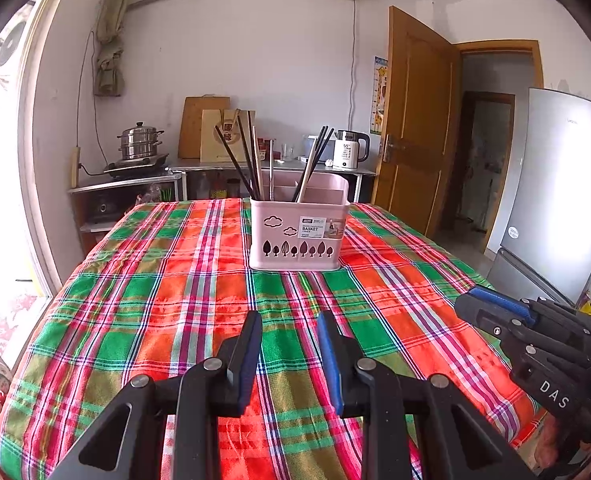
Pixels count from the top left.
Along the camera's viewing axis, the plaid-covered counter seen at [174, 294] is 29.2 cm out.
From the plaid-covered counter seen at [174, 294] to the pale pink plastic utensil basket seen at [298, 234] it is 19.5 cm.
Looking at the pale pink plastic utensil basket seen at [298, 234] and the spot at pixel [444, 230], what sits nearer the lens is the pale pink plastic utensil basket seen at [298, 234].
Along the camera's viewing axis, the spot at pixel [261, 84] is 143.7 cm out.
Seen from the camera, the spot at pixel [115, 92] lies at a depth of 110.3 cm.
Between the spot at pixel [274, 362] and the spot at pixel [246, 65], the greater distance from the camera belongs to the spot at pixel [246, 65].
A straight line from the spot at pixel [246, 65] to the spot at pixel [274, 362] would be 177.3 cm long.
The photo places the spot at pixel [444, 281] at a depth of 38.1 cm.
